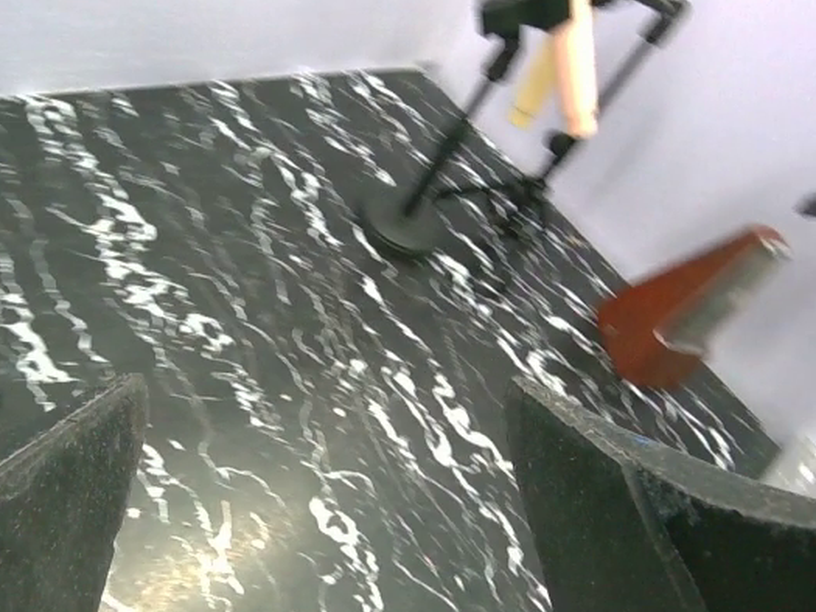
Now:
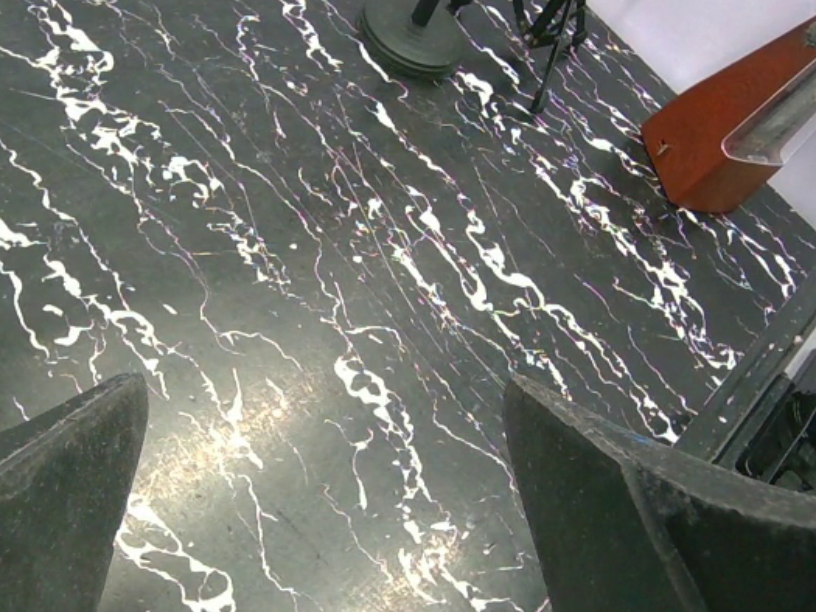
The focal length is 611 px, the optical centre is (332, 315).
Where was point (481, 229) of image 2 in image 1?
[449, 392]
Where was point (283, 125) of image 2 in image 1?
[285, 292]
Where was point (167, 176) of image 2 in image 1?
[184, 329]
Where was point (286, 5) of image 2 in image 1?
[299, 193]
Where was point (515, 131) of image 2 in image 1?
[482, 307]
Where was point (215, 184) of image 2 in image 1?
[225, 339]
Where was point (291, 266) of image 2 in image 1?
[281, 414]
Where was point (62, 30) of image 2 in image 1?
[111, 203]
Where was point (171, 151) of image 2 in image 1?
[190, 309]
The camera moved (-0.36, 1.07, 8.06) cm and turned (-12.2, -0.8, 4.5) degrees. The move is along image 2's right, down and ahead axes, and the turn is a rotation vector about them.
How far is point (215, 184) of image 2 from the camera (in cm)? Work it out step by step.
Same point in image 1: (225, 339)
Lens distortion: small
With the camera's turn undone = (225, 339) rotated by (12.2, 0.8, -4.5) degrees = (230, 216)
Parallax in y = 216 - 184 = 32 px
Pixels from centre = 216 - 315 = -99 px
Depth = (focal length × move down - pixels from centre × move ahead) / parallax = (611 × 1.07 - (-99) × 8.06) / 32 = (653.77 - (-797.94)) / 32 = 1451.71 / 32 = 45.4 cm
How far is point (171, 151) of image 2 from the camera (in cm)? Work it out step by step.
Same point in image 1: (190, 309)
Lens distortion: small
With the camera's turn undone = (190, 309) rotated by (12.2, 0.8, -4.5) degrees = (191, 188)
Parallax in y = 188 - 151 = 37 px
Pixels from centre = 188 - 315 = -127 px
Depth = (focal length × move down - pixels from centre × move ahead) / parallax = (611 × 1.07 - (-127) × 8.06) / 37 = (653.77 - (-1023.62)) / 37 = 1677.39 / 37 = 45.3 cm
